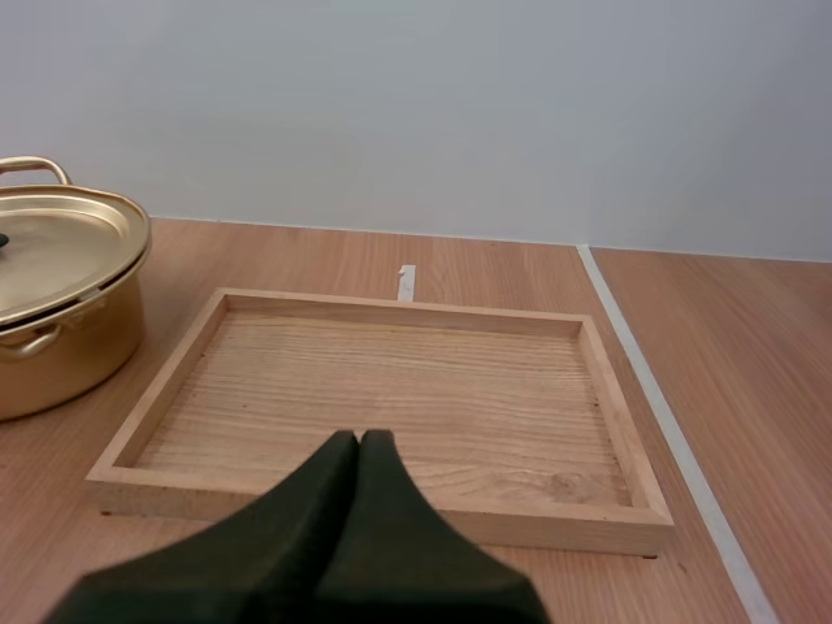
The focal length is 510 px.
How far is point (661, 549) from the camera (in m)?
0.228
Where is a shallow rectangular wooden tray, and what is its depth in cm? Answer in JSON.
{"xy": [390, 389], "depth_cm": 30.1}
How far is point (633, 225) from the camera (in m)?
0.473
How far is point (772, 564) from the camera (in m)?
0.232
